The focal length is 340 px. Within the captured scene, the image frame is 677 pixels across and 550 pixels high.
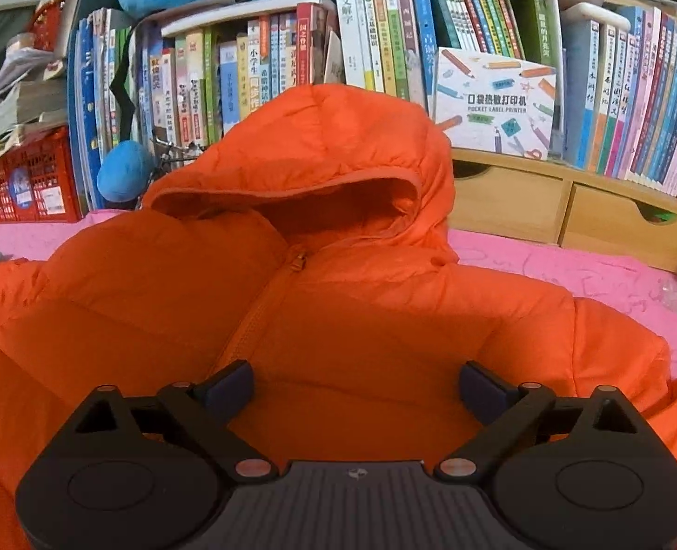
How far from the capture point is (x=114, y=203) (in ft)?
1.27

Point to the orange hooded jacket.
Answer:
[304, 289]

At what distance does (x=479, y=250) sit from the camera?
295 millimetres

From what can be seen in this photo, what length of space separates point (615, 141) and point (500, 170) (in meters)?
0.15

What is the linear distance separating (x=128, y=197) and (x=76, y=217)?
0.430ft

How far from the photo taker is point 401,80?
1.084 feet

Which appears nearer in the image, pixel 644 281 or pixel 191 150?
pixel 644 281

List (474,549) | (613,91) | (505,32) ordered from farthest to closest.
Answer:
(505,32) > (613,91) > (474,549)

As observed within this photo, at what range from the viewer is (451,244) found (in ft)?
0.99

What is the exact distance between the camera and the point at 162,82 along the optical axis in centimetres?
34.1

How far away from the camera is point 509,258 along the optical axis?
28.7cm

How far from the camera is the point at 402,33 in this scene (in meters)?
0.30

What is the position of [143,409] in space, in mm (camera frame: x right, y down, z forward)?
(-50, 34, 75)

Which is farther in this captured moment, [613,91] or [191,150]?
[191,150]

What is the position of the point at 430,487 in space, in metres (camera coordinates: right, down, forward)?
(0.015, 0.035, 0.049)

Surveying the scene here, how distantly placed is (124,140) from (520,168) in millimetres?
441

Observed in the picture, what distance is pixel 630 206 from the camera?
0.26 meters

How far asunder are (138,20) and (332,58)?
258mm
